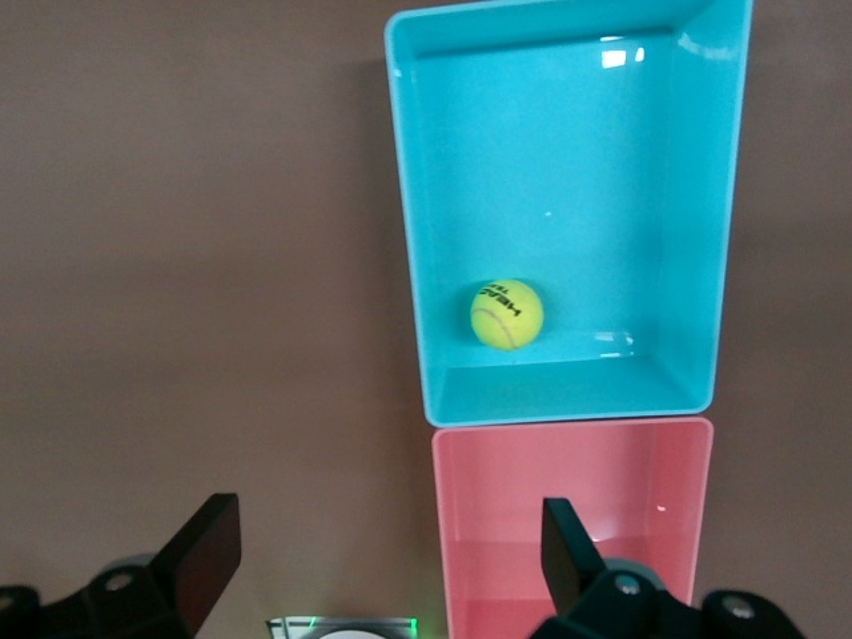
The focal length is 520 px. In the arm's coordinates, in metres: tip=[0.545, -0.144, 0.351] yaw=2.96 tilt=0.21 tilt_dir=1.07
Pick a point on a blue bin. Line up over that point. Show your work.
Blue bin: pixel (566, 129)
Going straight down, the gripper lands at: (438, 268)
Offset right in the picture ~ 0.115 m
Offset up in the picture ~ 0.126 m
Picture right, in the arm's axes = (cos(yaw), sin(yaw)) = (cos(2.96), sin(2.96)) = (-0.984, 0.181)
Picture up, in the arm's axes = (-sin(yaw), cos(yaw)) = (-0.181, -0.984)
Move = offset right * picture right + offset up * picture up = 0.115 * (-0.984, 0.181) + 0.126 * (-0.181, -0.984) = (-0.136, -0.103) m
New position = tip + move = (0.545, -0.144) + (-0.136, -0.103) = (0.409, -0.247) m
Distance to move = sqrt((-0.136)**2 + (-0.103)**2) = 0.171 m
Lined up to begin with (within 0.02 m)? 0.171 >= 0.02, so no
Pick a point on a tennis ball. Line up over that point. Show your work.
Tennis ball: pixel (507, 313)
Going straight down, the gripper lands at: (438, 268)
Offset right in the picture ~ 0.063 m
Offset up in the picture ~ -0.026 m
Picture right, in the arm's axes = (cos(yaw), sin(yaw)) = (cos(2.96), sin(2.96)) = (-0.984, 0.181)
Picture up, in the arm's axes = (-sin(yaw), cos(yaw)) = (-0.181, -0.984)
Move = offset right * picture right + offset up * picture up = 0.063 * (-0.984, 0.181) + (-0.026) * (-0.181, -0.984) = (-0.057, 0.037) m
New position = tip + move = (0.545, -0.144) + (-0.057, 0.037) = (0.488, -0.107) m
Distance to move = sqrt((-0.057)**2 + 0.037**2) = 0.068 m
Lined up to begin with (within 0.02 m)? 0.068 >= 0.02, so no
